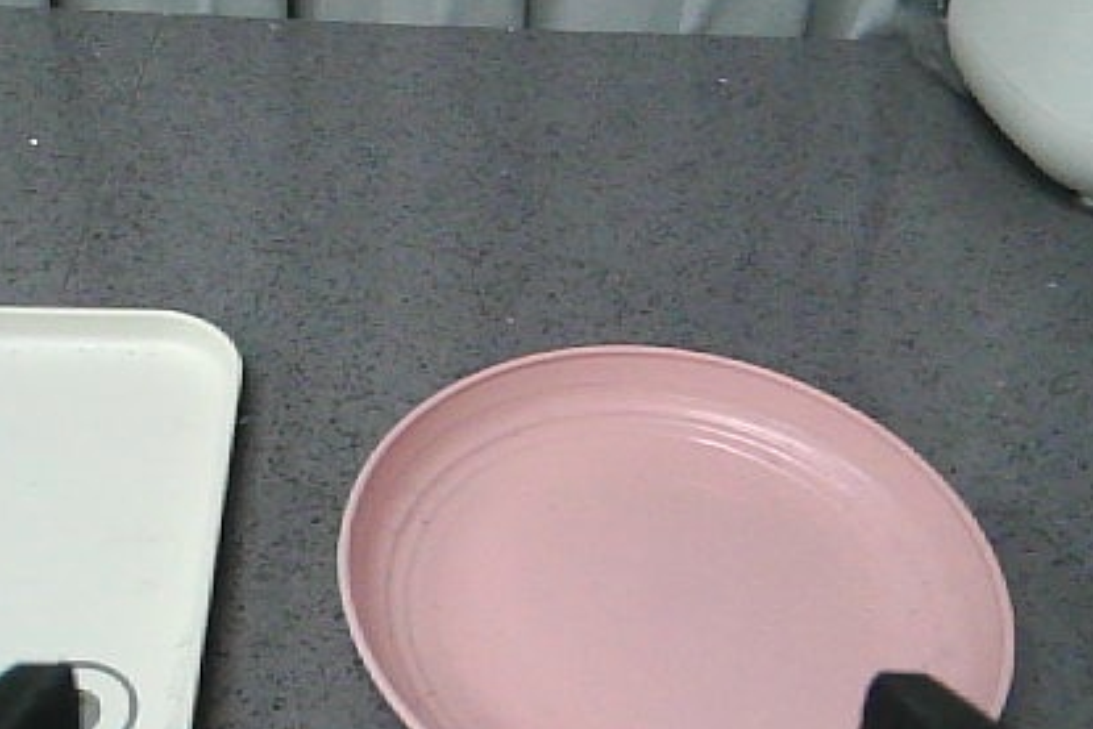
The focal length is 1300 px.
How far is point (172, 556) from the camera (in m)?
0.411
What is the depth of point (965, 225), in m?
0.592
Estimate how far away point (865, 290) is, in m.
0.549
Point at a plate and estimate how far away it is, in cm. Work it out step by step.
Position in the image: (633, 569)
Edge pixels: (346, 605), (1010, 605)
Size in pixels = 1010 − 346 = 664 px
Physical size ≈ 19.3 cm
Distance from the camera = focal length × physical size / size in pixels = 1300 × 19.3 / 664 = 37.8 cm
